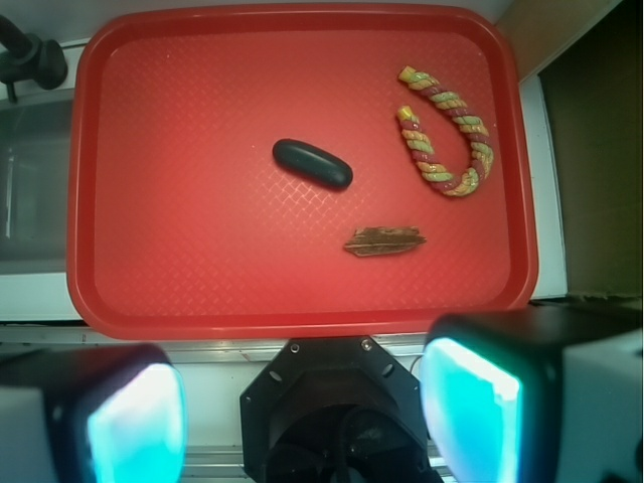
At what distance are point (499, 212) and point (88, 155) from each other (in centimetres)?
39.1

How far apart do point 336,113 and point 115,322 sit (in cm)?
27.5

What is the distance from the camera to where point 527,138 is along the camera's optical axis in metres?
0.318

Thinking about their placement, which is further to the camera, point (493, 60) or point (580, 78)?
point (493, 60)

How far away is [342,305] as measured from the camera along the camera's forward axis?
0.972ft

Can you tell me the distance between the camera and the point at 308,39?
0.316m

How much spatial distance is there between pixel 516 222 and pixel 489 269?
49 mm

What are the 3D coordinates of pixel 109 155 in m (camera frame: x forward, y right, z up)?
(0.305, -0.186, 0.086)

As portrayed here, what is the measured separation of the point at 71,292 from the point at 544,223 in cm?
44.7

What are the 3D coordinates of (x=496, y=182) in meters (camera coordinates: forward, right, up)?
(0.308, 0.181, 0.060)

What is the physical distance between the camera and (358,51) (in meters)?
0.315

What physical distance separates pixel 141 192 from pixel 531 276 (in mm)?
362

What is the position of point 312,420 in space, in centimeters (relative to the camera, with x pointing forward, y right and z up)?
(20.0, 0.4, -10.6)

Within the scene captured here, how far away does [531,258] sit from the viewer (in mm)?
288

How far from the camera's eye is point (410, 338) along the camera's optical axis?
0.292 m

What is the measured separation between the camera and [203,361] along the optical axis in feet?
0.962

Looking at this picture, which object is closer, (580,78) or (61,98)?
(580,78)

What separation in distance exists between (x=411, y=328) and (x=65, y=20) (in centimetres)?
44.7

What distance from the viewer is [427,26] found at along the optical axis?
317mm

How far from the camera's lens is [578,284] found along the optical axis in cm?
29.7
